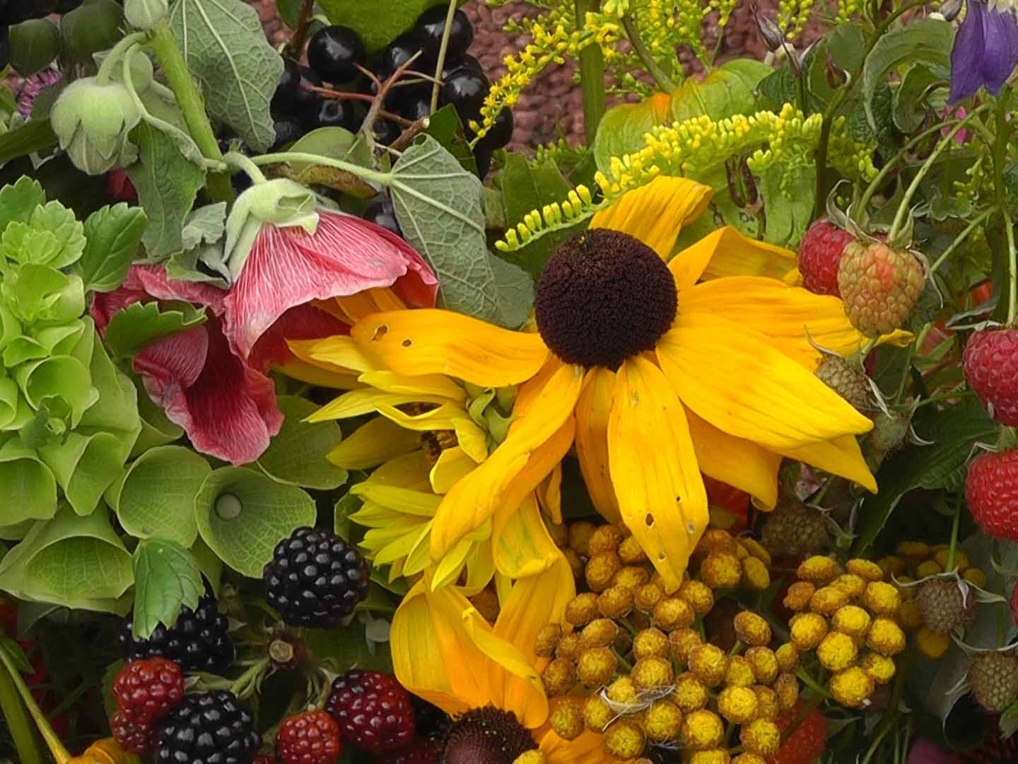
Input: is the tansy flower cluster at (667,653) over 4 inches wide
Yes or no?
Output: no
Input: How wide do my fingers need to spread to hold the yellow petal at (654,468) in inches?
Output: Probably around 0.7 inches.
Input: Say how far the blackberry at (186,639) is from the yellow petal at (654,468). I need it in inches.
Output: Straight line: 4.2 inches.
